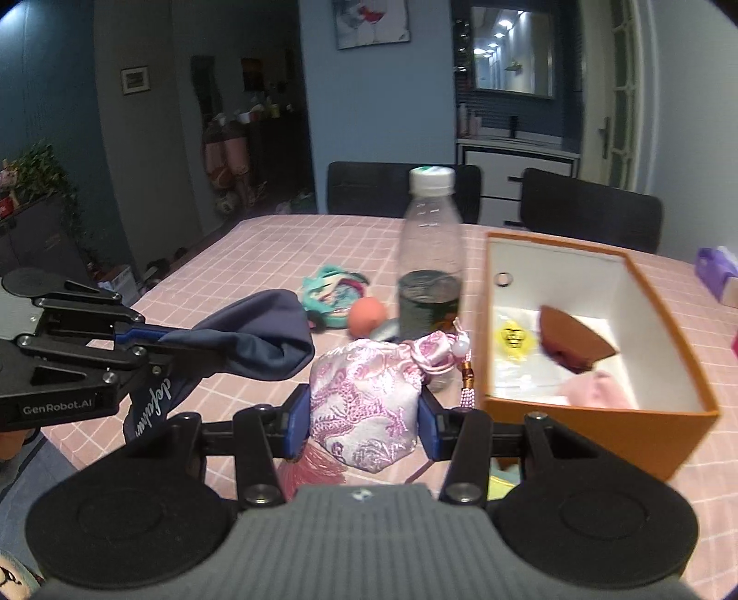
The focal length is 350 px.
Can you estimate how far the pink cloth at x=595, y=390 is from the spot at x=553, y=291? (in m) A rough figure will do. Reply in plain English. About 0.19 m apart.
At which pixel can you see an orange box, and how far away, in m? x=599, y=424, 0.18 m
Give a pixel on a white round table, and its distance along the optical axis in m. I don't see a white round table.
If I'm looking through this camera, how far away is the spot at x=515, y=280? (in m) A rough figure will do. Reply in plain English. It's roughly 0.44 m from the lens.
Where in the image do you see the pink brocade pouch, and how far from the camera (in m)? x=364, y=401, 0.14 m
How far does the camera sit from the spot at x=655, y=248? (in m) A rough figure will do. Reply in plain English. It's roughly 0.63 m from the lens.
